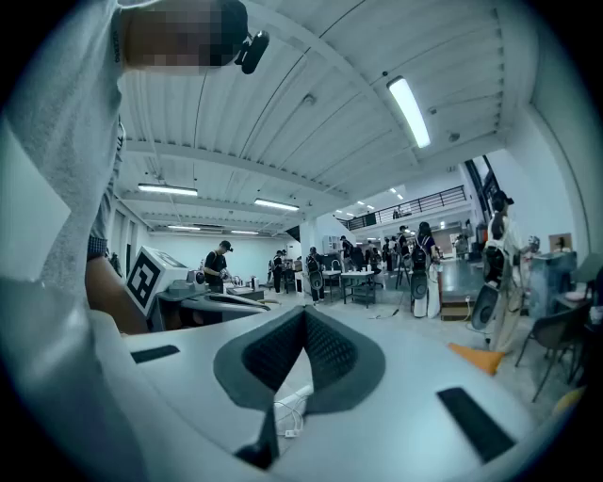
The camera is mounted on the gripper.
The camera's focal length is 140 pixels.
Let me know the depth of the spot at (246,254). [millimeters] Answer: 4942 millimeters
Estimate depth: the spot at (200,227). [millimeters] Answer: 4421 millimeters
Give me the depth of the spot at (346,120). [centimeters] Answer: 141 centimeters
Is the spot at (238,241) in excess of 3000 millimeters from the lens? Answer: Yes
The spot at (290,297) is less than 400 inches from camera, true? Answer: Yes
